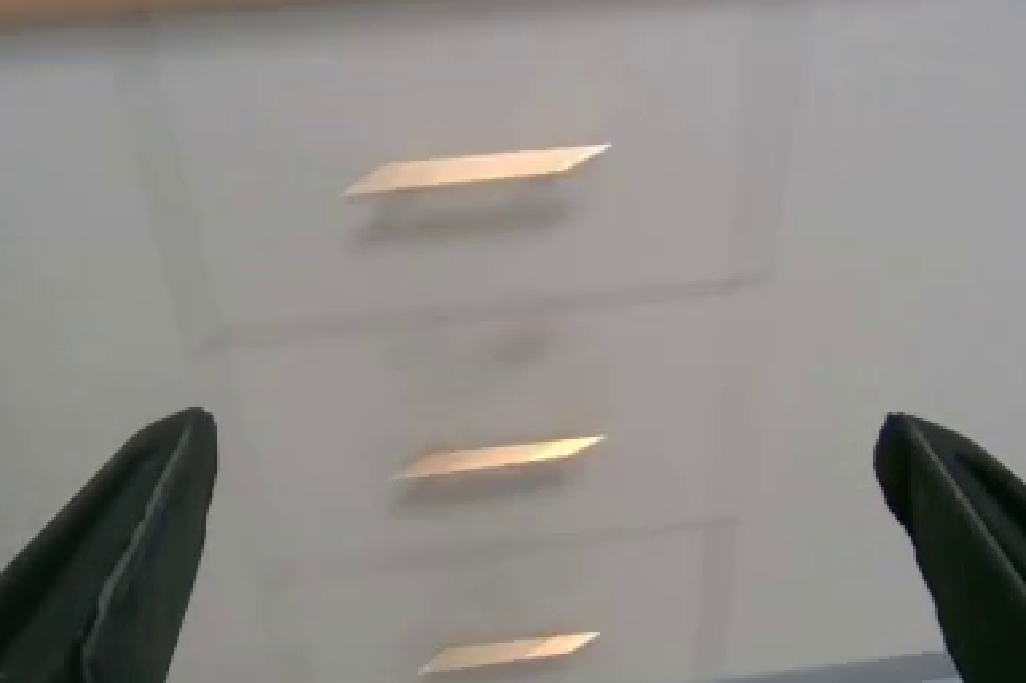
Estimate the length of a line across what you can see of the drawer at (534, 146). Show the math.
Actual span ≈ 36.5 cm
Edges: (182, 174), (737, 130)
Span in the image = √((737 - 182)² + (174 - 130)²) = 557 px
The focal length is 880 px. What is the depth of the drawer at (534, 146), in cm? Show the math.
Distance = focal length · actual span / span in the image = 880 · 36.5 / 557 = 57.7 cm
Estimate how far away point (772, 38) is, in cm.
55.5
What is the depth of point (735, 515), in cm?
79.3
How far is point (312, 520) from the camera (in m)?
0.734
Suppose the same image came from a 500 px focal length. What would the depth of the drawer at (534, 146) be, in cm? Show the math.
Distance = focal length · actual span / span in the image = 500 · 36.5 / 557 = 32.8 cm
